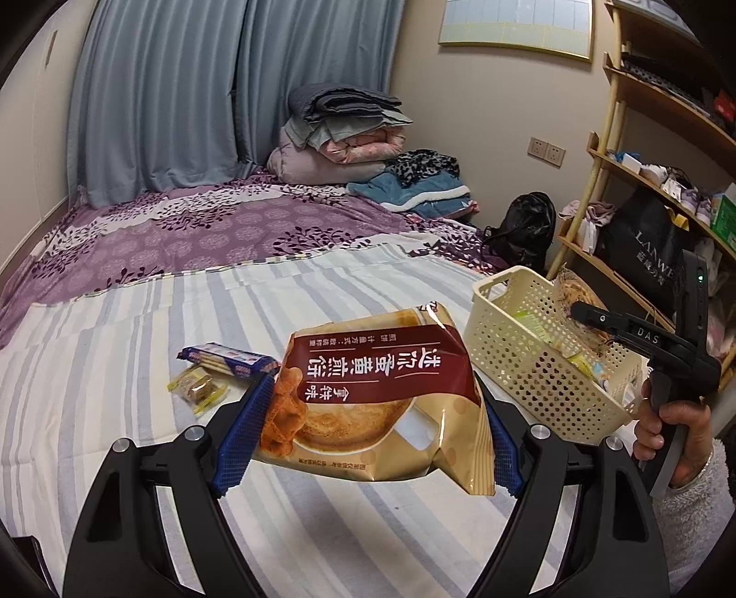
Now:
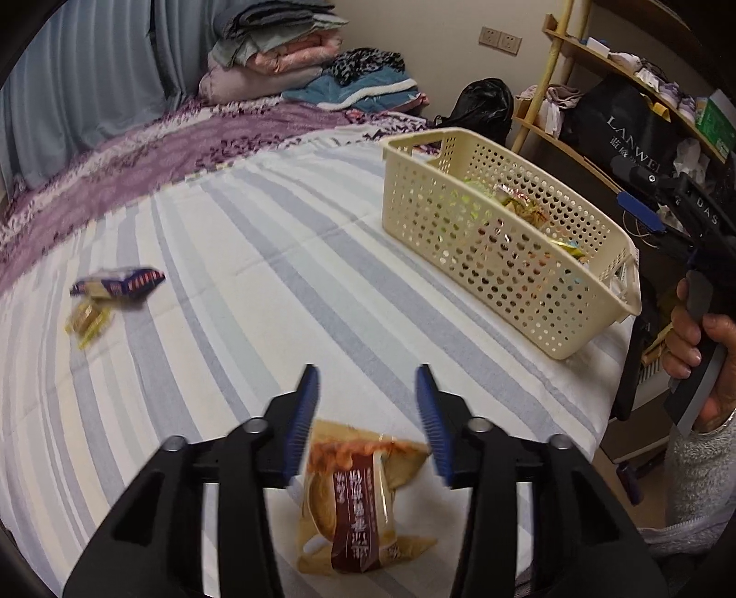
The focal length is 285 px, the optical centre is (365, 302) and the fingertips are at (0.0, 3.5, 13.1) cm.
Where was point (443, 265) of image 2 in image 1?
[505, 385]
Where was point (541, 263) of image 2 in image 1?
[576, 387]
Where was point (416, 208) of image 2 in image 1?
[492, 342]
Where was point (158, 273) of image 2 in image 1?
[278, 364]
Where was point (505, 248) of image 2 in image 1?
[552, 377]
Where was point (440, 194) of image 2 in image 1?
[512, 335]
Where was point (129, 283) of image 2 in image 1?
[259, 370]
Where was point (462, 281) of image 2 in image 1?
[517, 397]
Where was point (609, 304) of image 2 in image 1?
[619, 414]
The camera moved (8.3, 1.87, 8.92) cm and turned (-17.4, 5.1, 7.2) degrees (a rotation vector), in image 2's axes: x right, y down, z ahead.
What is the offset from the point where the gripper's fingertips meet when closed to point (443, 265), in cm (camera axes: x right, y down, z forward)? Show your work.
In image 1: (505, 385)
Lens distortion: too large to triangulate
Depth ~ 27.9 cm
Right of the camera ~ 8.0 cm
Down from the camera ~ -3.7 cm
From the fingertips = (right, down, depth) - fingertips = (8.0, -3.7, 27.9) - (0.0, 3.5, 13.1) = (8.0, -7.2, 14.8) cm
Between the fingers? no
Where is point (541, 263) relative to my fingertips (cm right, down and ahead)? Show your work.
In image 1: (576, 387)
Lens distortion: too large to triangulate
Depth ~ 19.2 cm
Right of the camera ~ 14.0 cm
Down from the camera ~ -3.1 cm
From the fingertips = (right, down, depth) - fingertips = (14.0, -3.1, 19.2) - (0.0, 3.5, 13.1) = (14.0, -6.6, 6.1) cm
Between the fingers? no
